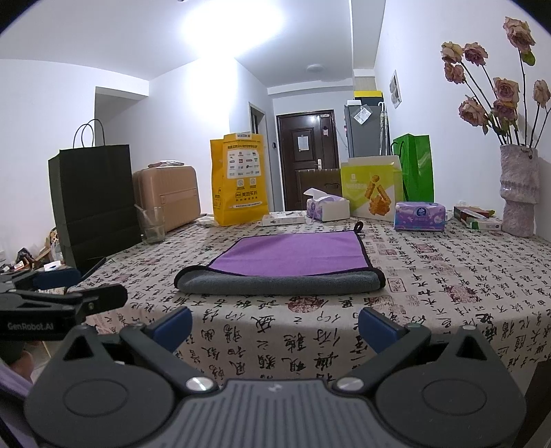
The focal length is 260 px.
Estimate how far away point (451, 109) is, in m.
0.953
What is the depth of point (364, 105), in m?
2.879
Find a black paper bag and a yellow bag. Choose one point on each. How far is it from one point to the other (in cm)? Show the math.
Black paper bag: pixel (90, 181), depth ~ 55.6 cm
Yellow bag: pixel (240, 198), depth ~ 83.7 cm
Gap across the image ~ 39.6 cm
Depth gap = 83.7 - 55.6 = 28.1 cm
Straight-line distance = sqrt(gap across the image**2 + depth gap**2) = sqrt(39.6**2 + 28.1**2) = 48.6 cm
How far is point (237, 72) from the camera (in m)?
3.102
